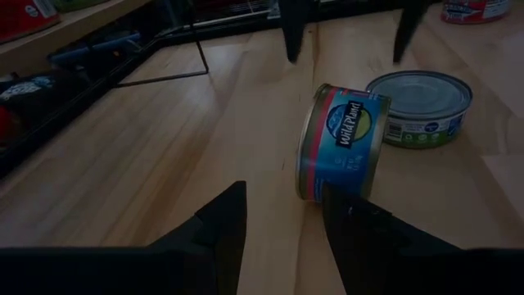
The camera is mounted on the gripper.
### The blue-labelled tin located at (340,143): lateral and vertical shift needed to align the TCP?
3.3 cm right; 0.7 cm up

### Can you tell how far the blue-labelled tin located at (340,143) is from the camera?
15.2 cm

